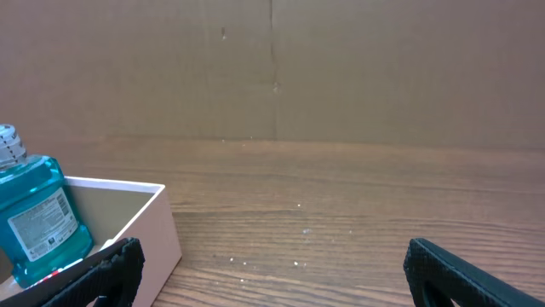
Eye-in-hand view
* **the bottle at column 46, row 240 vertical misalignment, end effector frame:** Down 134 millimeters
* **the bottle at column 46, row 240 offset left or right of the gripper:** Left 238 millimeters
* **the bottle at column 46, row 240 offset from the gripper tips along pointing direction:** 152 millimeters
